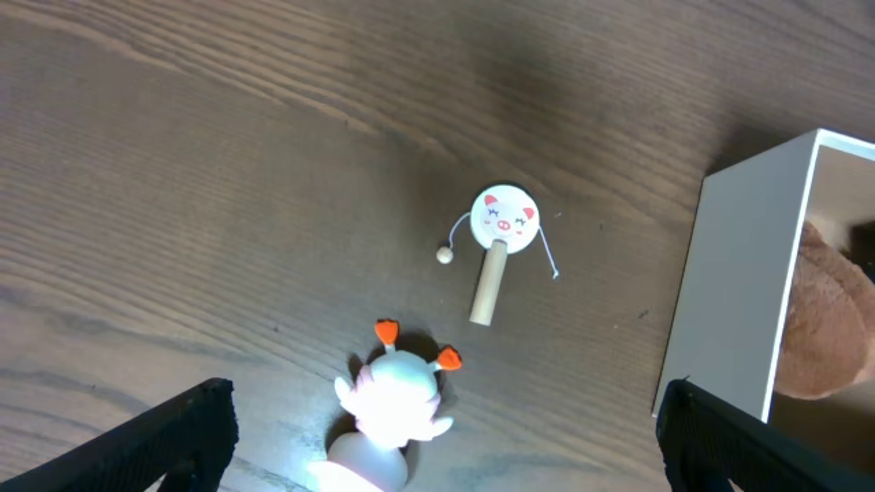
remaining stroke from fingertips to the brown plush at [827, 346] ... 13.3 centimeters
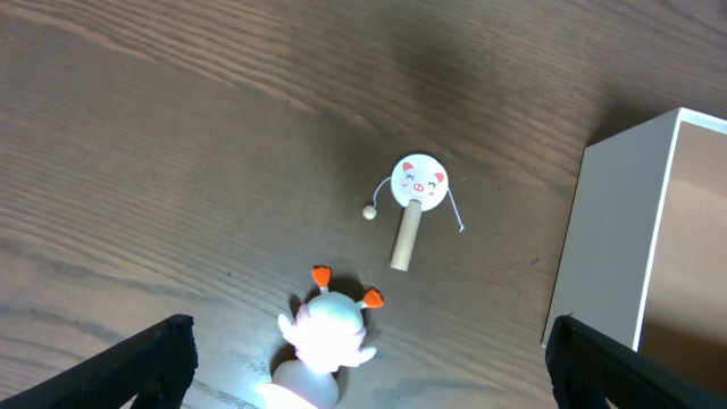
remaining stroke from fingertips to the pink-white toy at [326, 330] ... 13.0 centimeters
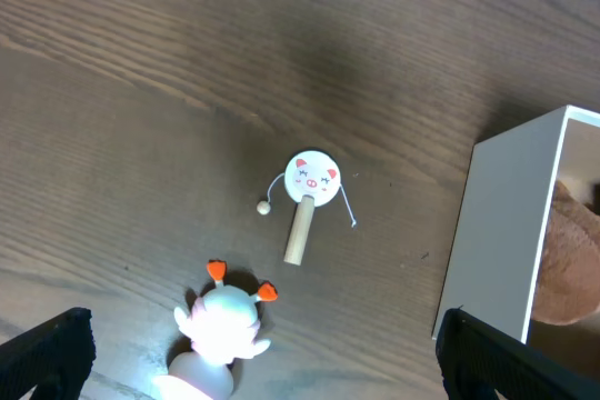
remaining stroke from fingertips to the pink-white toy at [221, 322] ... 13.0 centimeters
